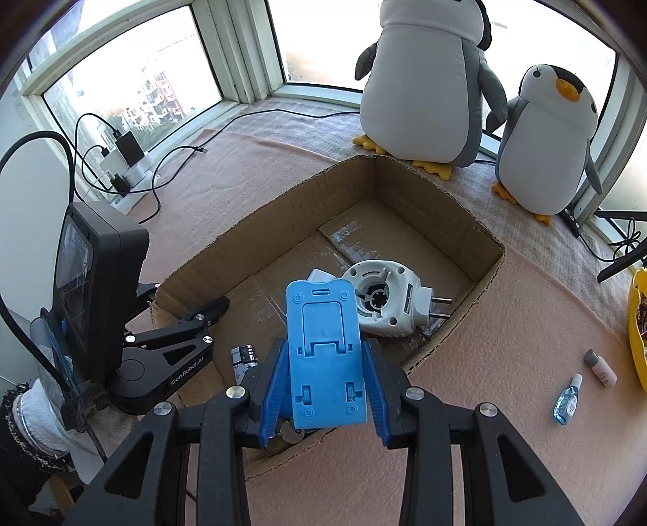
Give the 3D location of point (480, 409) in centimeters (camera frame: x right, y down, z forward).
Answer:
(5.2, 4.3, 6.4)

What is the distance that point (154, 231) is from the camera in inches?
12.25

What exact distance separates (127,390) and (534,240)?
41.9 centimetres

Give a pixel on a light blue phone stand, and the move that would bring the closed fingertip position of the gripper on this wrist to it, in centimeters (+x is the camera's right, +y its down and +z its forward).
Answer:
[323, 352], offset (-0.2, -0.2, -0.9)

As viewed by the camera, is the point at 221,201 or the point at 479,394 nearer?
the point at 479,394

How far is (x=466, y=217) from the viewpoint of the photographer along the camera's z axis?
0.184 m

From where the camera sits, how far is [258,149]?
0.365 m

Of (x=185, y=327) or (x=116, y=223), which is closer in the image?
(x=116, y=223)

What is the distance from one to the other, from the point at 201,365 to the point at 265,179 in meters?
0.261

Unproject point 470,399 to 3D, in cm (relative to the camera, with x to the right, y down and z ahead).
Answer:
(12.6, 10.3, 17.3)

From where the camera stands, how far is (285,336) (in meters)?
0.213

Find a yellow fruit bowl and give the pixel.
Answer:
[637, 331]

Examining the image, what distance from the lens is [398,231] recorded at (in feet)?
0.822

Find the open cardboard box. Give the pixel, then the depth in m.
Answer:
(485,238), 0.173 m

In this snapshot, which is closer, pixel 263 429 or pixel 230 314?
pixel 263 429

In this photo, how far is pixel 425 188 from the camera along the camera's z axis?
20.8cm

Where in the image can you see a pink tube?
(600, 367)

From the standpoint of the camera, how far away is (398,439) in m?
0.064

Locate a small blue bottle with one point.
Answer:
(566, 398)

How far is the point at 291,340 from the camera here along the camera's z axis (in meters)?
0.121

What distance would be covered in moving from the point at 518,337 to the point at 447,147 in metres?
0.241

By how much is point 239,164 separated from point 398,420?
0.399 metres
